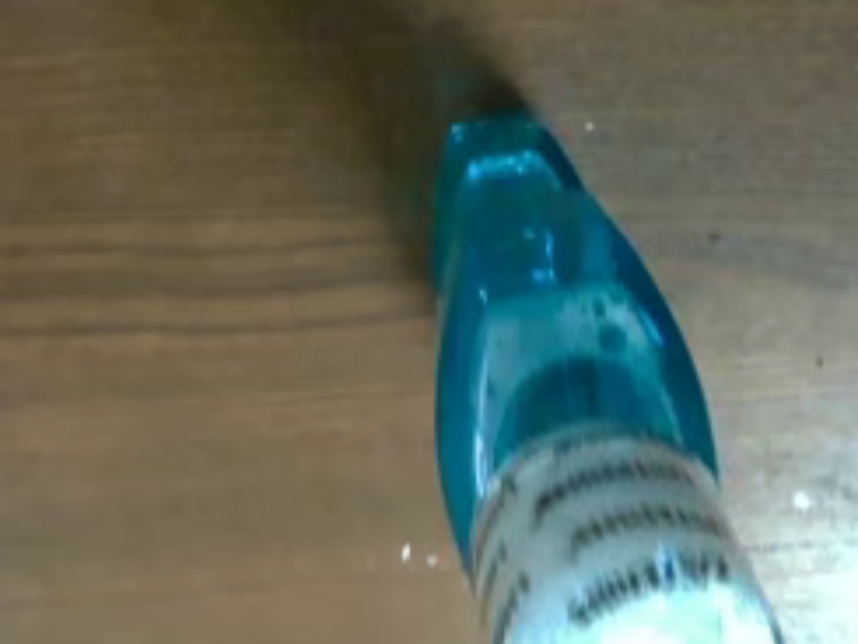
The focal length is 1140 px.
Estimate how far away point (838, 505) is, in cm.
30.9
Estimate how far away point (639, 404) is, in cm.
14.6
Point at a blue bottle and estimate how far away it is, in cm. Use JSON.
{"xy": [607, 568], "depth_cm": 11.4}
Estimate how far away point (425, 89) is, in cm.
26.8
